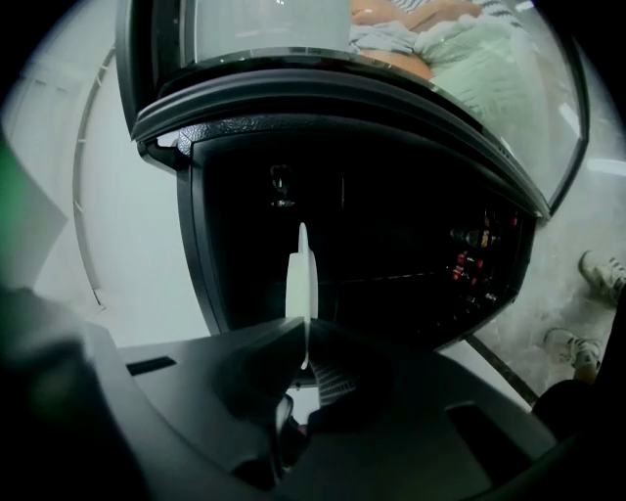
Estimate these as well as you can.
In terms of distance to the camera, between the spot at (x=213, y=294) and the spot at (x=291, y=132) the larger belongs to the spot at (x=213, y=294).
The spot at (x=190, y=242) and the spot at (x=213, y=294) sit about 60 millimetres from each other.
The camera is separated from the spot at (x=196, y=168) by 104 millimetres.
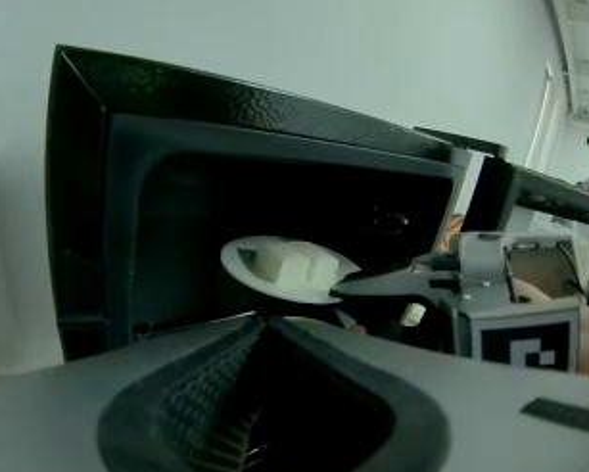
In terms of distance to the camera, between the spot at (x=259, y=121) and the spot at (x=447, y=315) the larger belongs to the spot at (x=447, y=315).
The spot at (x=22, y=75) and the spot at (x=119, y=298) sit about 522 millimetres from each other.
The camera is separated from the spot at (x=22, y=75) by 321 millimetres.
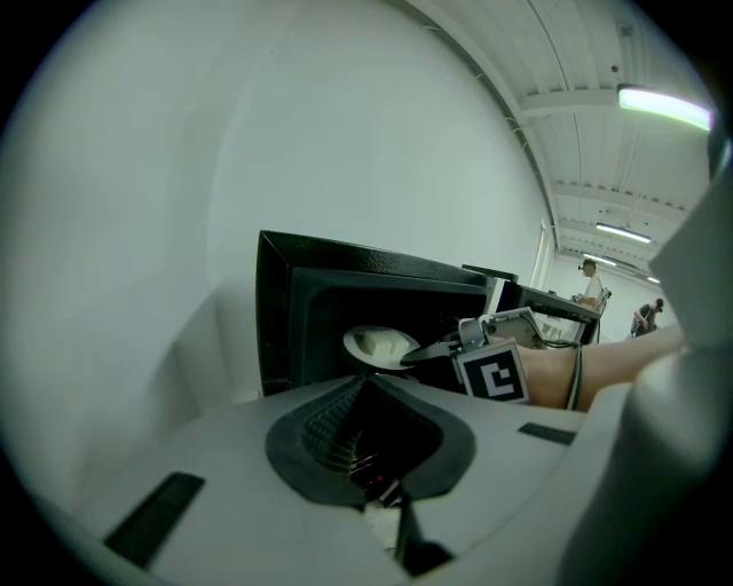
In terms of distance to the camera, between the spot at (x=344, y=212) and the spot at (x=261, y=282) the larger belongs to the spot at (x=344, y=212).
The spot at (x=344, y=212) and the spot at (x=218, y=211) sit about 410 millimetres from each other.
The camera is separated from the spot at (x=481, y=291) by 267 millimetres.
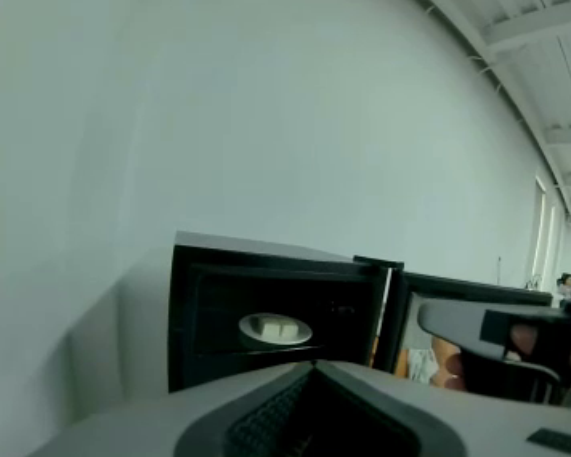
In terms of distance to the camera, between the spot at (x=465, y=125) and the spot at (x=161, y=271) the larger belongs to the spot at (x=465, y=125).
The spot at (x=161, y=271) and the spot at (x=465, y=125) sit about 1928 millimetres from each other.
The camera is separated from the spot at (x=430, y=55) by 1194 millimetres.
